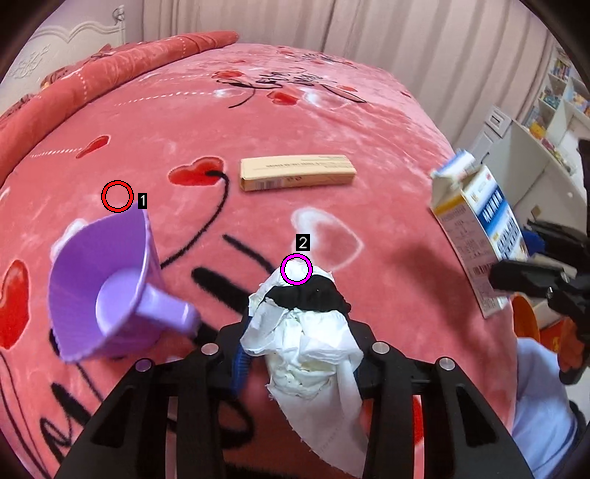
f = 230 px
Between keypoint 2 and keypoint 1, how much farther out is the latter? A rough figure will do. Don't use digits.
Two inches
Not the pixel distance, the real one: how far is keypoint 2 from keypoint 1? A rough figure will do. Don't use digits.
Seven inches
